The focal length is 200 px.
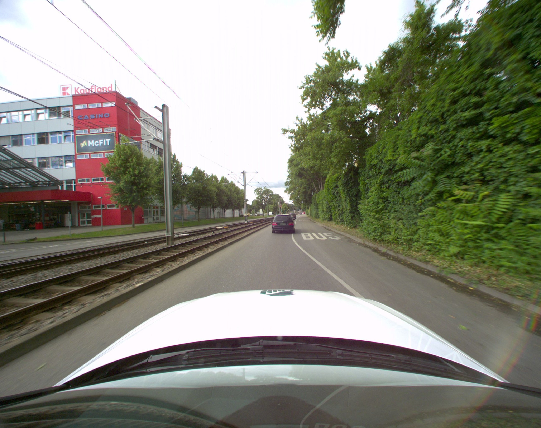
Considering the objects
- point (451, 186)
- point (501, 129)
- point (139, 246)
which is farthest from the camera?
point (139, 246)

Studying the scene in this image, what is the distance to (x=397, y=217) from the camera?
779 centimetres

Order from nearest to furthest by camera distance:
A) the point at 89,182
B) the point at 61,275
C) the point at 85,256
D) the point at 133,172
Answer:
the point at 61,275
the point at 85,256
the point at 133,172
the point at 89,182

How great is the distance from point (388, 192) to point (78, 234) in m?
30.2

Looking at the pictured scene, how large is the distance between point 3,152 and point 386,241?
39.8 metres

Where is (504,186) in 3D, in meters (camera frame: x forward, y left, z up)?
(3.81, -4.33, 0.49)

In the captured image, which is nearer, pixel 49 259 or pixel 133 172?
pixel 49 259

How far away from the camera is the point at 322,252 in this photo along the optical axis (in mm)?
7624

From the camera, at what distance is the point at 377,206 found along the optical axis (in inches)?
359

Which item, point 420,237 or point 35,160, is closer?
point 420,237

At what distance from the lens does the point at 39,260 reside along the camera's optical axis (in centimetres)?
745

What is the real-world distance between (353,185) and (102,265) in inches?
578

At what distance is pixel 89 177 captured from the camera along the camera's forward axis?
34.3 metres

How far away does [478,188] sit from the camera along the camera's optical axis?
427cm

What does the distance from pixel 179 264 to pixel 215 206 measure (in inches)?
1996

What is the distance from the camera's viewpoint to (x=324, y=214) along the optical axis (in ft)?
89.9

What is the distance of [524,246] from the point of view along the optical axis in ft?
11.3

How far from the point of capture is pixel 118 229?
26811 millimetres

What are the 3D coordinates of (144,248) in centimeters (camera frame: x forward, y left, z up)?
(1008, 648, -175)

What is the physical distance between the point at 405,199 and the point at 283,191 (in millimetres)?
59259

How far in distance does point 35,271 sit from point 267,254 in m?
7.01

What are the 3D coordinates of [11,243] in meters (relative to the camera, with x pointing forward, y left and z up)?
(17.14, 22.22, -2.57)

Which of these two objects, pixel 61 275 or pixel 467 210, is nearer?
pixel 467 210
